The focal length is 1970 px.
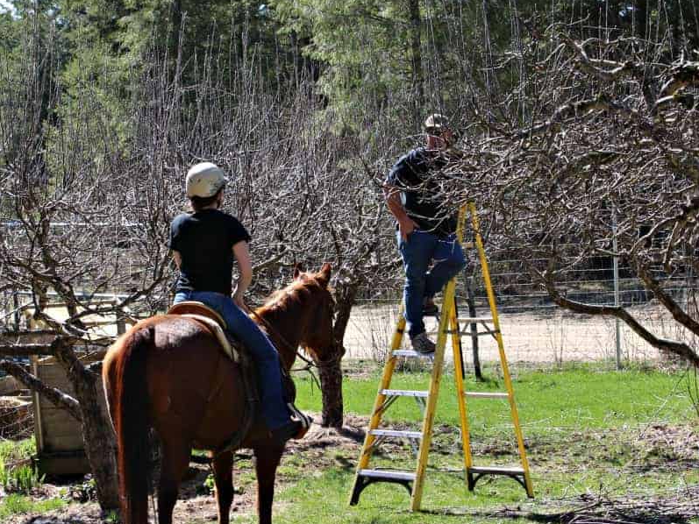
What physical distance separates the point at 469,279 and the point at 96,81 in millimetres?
8171

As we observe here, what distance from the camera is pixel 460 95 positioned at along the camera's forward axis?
18451 millimetres

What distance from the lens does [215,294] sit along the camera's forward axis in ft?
44.1

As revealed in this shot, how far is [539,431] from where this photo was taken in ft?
80.7

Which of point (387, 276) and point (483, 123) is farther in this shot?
point (387, 276)

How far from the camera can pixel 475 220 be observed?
1675 centimetres

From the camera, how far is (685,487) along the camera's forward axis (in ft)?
56.5

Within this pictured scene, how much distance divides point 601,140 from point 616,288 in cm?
2220

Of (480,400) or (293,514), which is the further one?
(480,400)

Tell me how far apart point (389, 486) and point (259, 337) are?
6.50m

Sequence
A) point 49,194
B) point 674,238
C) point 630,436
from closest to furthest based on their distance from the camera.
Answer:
point 674,238 < point 49,194 < point 630,436

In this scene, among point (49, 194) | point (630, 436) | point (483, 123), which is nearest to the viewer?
point (483, 123)

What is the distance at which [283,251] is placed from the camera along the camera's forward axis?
20.8m

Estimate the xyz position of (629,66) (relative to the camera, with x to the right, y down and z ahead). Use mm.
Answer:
(1889, -1324, 13294)

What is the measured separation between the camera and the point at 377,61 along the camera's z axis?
29802 mm

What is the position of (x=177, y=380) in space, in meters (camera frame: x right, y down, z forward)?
(-1.09, 0.75, 12.53)

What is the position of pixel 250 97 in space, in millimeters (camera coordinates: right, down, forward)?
(-1311, -2175, 26120)

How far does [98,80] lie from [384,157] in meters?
8.30

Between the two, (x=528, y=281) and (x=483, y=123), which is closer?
(x=483, y=123)

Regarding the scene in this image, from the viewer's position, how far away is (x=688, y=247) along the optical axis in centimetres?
2264

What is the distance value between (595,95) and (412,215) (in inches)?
147

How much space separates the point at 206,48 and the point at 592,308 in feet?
65.4

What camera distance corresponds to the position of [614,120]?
11.9m
